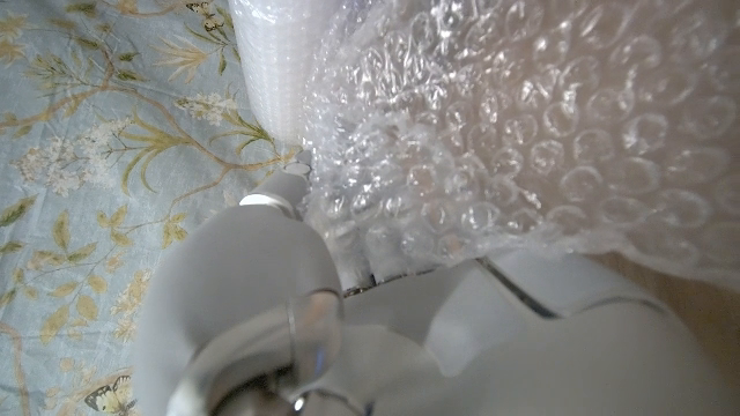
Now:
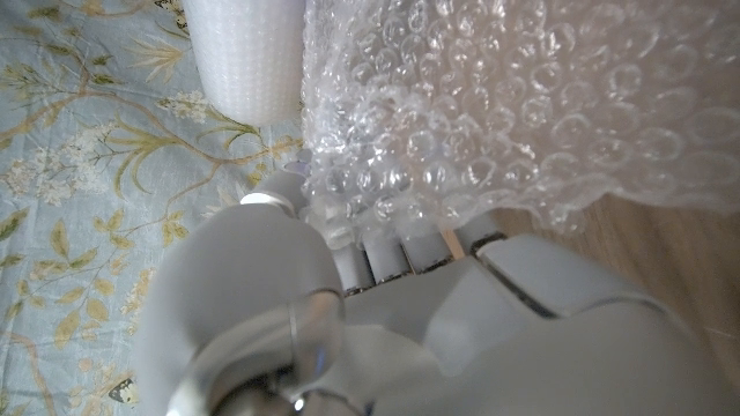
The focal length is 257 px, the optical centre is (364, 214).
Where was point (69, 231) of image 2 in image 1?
[72, 223]
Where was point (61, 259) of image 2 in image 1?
[60, 251]
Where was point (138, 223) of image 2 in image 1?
[140, 221]
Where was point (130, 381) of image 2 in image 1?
[108, 388]
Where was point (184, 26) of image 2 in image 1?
[211, 29]
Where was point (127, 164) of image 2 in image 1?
[138, 161]
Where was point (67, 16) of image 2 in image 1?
[102, 13]
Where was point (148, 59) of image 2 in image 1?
[173, 59]
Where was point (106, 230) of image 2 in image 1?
[108, 226]
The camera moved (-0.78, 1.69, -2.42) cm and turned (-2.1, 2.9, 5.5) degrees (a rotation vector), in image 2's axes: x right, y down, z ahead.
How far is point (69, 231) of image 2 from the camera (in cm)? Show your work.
Same point in image 1: (72, 223)
Lens distortion: small
Without the rotation = (72, 223) rotated by (2.1, -2.9, -5.5) degrees = (43, 244)
Disparity in x = 43 - 69 = -26 px
Pixels from centre = 43 - 364 = -321 px
Depth = (focal length · move right - pixels from centre · move ahead) / disparity = (257 · (-0.78) - (-321) · (-2.42)) / (-26) = (-200.46 - 776.82) / (-26) = -977.28 / (-26) = 37.6 cm
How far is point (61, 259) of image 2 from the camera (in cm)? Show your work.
Same point in image 1: (60, 251)
Lens distortion: small
Without the rotation = (60, 251) rotated by (2.1, -2.9, -5.5) degrees = (34, 275)
Disparity in x = 34 - 61 = -27 px
Pixels from centre = 34 - 364 = -330 px
Depth = (focal length · move right - pixels from centre · move ahead) / disparity = (257 · (-0.78) - (-330) · (-2.42)) / (-27) = (-200.46 - 798.6) / (-27) = -999.06 / (-27) = 37.0 cm
